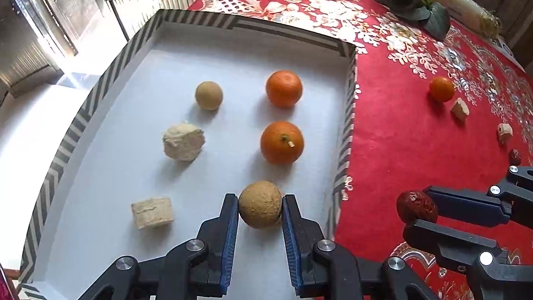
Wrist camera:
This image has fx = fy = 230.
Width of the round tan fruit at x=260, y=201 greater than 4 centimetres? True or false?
false
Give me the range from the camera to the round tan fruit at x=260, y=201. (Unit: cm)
11.2 centimetres
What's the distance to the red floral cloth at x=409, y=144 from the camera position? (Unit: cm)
19.7 centimetres
